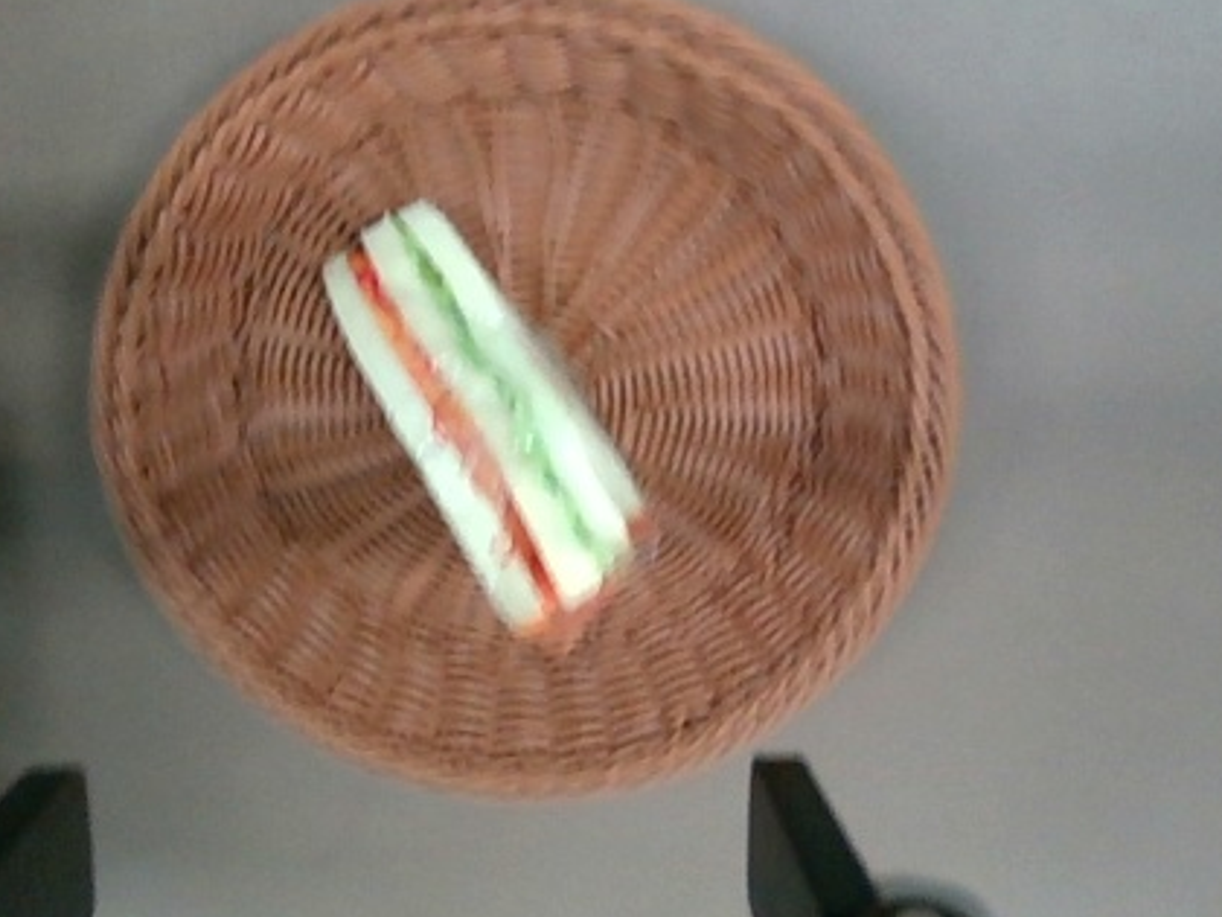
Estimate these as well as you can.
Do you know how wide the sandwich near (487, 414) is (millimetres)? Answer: Around 54 mm.
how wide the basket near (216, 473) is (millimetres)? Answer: Around 292 mm.
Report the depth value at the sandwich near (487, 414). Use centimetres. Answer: Around 34.5 cm.
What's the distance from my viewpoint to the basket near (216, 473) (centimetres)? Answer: Around 42.2 cm.
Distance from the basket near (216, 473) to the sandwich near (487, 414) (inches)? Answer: Around 5.3 in.
